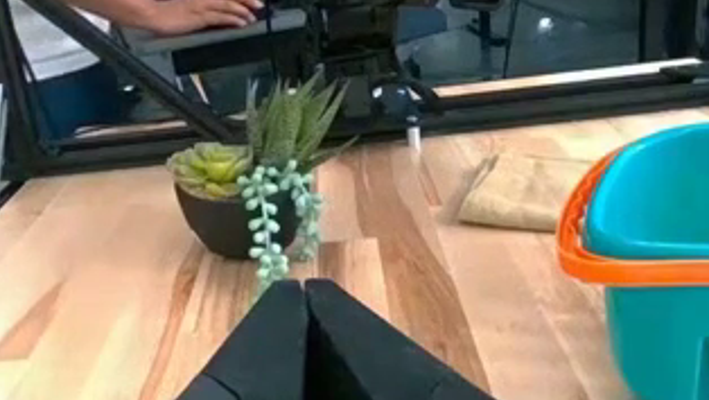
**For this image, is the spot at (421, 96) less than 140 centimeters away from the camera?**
yes

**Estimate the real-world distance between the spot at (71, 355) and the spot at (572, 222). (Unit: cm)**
Somewhere around 30.2 centimeters.

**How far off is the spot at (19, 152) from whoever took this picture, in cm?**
Close to 75.1 centimeters.

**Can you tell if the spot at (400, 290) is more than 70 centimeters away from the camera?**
no

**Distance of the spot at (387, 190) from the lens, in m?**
0.641 meters, roughly.

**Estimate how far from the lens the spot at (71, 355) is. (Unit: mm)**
Maybe 442 millimeters.

